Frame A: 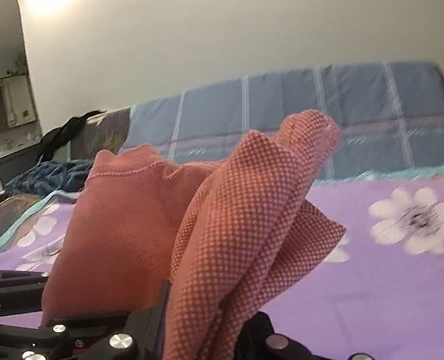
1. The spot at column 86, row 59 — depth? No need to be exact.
roughly 1559 millimeters
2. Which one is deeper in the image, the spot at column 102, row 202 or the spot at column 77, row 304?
the spot at column 102, row 202
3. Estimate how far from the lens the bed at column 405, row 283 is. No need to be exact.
roughly 315 millimeters
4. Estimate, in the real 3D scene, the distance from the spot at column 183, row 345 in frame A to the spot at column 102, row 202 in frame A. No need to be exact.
roughly 124 millimeters
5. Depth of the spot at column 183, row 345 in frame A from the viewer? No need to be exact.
roughly 76 millimeters
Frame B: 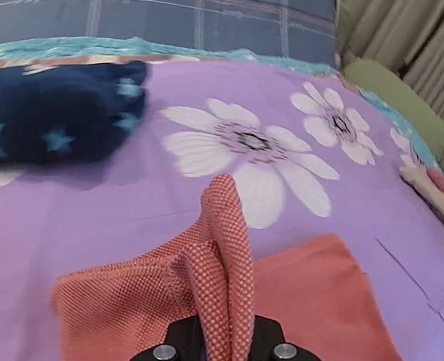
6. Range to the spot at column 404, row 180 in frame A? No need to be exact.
roughly 661 millimeters
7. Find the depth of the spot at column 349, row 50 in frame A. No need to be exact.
roughly 1166 millimeters
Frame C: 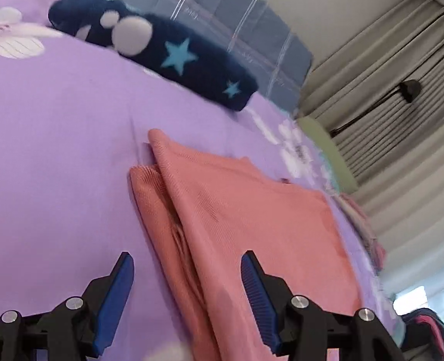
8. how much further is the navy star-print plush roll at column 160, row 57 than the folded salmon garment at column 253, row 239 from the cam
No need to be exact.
roughly 108 millimeters
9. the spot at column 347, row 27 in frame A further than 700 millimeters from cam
yes
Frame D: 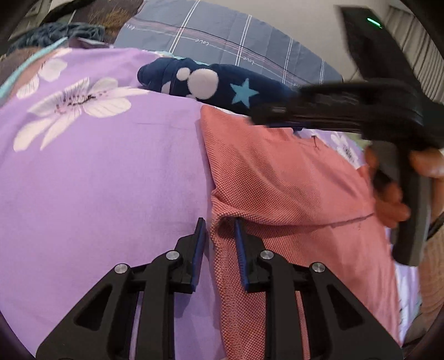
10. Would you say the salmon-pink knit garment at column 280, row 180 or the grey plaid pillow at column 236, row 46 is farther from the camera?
the grey plaid pillow
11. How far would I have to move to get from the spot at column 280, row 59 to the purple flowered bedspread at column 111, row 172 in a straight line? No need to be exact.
roughly 1045 millimeters
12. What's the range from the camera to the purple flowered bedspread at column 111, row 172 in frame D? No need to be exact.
roughly 120 millimeters
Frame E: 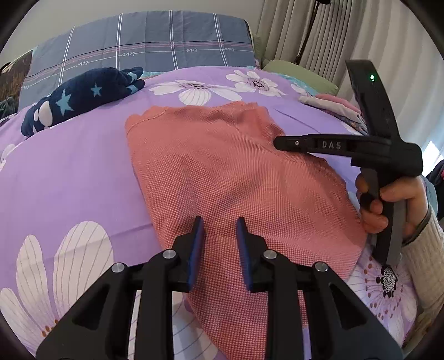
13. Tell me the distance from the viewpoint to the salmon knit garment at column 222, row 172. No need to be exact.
roughly 149 millimeters
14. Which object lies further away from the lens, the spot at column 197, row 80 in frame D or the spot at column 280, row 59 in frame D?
the spot at column 280, row 59 in frame D
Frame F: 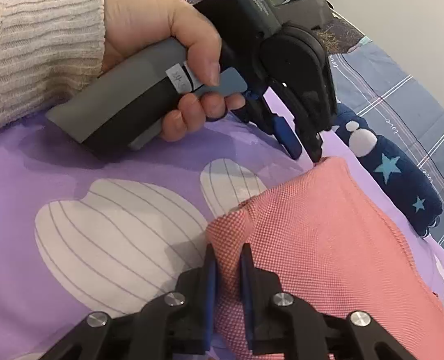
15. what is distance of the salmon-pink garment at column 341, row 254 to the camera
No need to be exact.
roughly 162 millimeters
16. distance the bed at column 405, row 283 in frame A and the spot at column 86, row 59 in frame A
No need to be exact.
roughly 1905 millimeters
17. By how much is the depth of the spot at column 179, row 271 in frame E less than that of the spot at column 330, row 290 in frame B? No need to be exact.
152 millimeters
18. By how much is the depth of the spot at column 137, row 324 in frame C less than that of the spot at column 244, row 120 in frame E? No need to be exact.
125 millimeters
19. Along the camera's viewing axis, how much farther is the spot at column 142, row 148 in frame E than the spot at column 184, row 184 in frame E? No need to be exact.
roughly 20 millimeters
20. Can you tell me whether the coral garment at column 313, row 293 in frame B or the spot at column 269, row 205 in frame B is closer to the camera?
the coral garment at column 313, row 293 in frame B
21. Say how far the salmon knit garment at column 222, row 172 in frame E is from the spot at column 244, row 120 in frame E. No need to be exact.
roughly 109 millimeters
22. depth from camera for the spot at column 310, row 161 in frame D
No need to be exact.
roughly 242 millimeters
